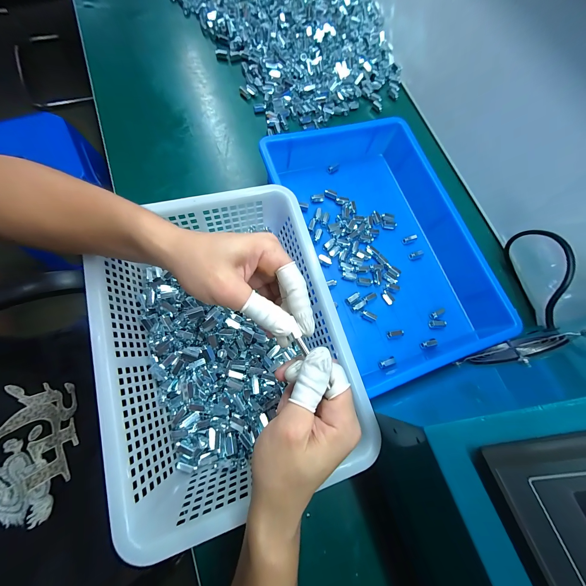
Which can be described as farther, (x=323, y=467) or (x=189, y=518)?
(x=189, y=518)

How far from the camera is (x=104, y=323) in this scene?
23.9cm

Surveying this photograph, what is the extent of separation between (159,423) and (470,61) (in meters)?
0.72

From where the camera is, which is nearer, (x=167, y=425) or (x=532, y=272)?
(x=167, y=425)

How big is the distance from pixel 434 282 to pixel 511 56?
37.8 centimetres

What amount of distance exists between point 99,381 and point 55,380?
0.13m

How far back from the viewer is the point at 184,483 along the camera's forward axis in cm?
25.8

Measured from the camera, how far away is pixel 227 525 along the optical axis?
0.20 m

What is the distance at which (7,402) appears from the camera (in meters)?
0.23

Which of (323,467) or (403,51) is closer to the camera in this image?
(323,467)

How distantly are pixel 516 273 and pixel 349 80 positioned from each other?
46.5 cm

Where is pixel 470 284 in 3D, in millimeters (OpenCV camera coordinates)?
(262, -13, 366)

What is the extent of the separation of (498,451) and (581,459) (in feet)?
0.11

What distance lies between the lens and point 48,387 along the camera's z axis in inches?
11.02

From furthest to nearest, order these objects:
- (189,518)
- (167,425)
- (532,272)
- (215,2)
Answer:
(215,2) > (532,272) > (167,425) > (189,518)

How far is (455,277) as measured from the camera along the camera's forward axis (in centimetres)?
38.4

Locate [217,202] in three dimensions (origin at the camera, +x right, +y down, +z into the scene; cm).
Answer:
(-8.8, -10.6, 28.9)

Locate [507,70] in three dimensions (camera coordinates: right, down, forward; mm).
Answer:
(348, -362, 403)

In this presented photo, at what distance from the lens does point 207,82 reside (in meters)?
0.46

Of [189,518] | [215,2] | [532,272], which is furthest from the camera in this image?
[215,2]

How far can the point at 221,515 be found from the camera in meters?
0.21

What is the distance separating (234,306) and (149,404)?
170mm

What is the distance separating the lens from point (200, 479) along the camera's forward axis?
259 mm
